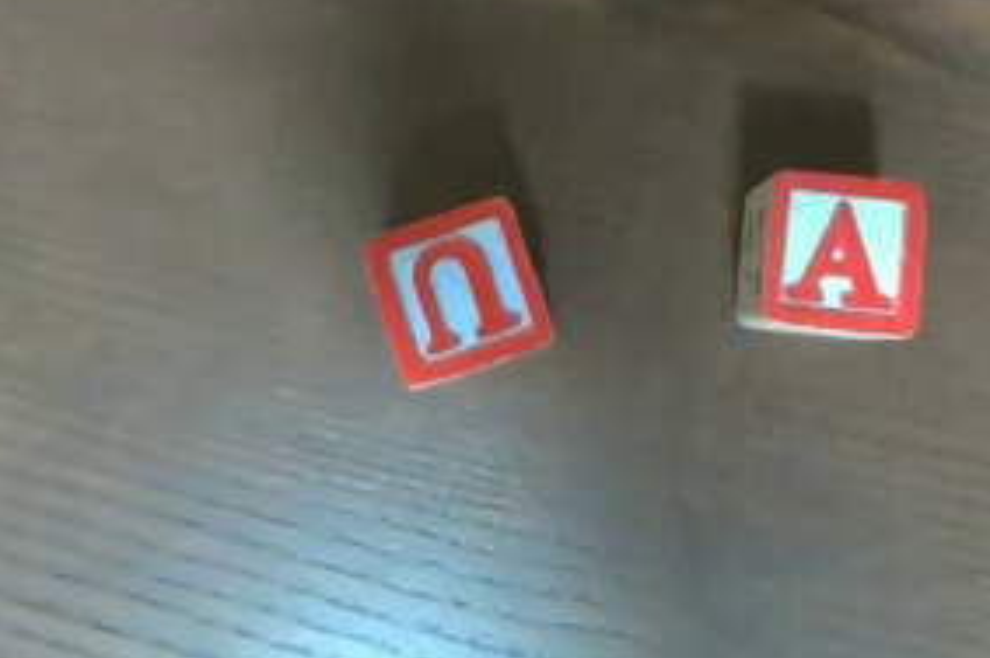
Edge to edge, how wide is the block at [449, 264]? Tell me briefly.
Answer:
roughly 3.1 cm
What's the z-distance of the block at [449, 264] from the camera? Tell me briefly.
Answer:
I'd say 21.8 cm.
